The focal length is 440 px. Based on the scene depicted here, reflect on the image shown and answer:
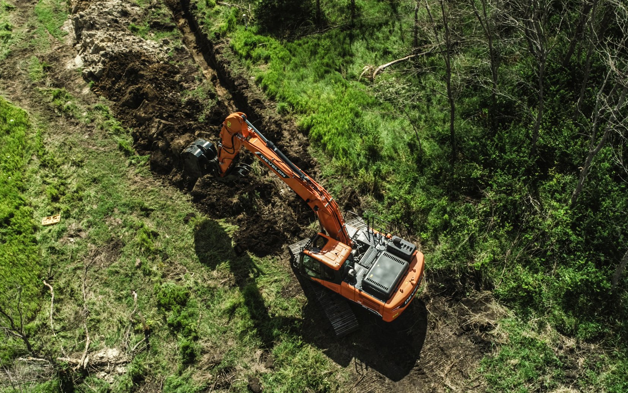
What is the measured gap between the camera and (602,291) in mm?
11908

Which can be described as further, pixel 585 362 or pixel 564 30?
pixel 564 30

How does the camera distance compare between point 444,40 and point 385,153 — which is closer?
point 385,153

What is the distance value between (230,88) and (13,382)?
13.0 m

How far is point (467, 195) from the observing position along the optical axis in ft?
48.4

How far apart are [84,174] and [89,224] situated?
7.50 ft

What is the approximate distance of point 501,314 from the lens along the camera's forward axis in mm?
12077

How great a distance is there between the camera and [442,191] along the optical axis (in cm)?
1474

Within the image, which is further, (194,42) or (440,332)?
(194,42)

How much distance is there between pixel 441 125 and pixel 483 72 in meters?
3.37

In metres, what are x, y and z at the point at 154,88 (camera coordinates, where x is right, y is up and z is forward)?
(-6.57, 4.43, 18.15)

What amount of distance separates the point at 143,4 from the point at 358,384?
21503 millimetres

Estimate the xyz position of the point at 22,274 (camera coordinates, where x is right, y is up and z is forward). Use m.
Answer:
(-8.65, -2.31, 13.12)

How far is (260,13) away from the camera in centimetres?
2171

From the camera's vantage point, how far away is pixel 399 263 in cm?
1144

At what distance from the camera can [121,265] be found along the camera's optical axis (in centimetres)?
1354

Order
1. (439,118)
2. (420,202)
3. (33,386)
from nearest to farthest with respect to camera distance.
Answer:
(33,386), (420,202), (439,118)

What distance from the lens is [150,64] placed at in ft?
63.8

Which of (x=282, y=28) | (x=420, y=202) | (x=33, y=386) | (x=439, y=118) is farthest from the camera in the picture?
(x=282, y=28)

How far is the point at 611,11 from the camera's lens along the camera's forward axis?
15985 millimetres

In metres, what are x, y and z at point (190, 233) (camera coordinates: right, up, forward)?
(-3.98, -1.20, 14.30)

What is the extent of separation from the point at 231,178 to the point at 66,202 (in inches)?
221

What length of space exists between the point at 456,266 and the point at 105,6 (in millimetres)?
20247
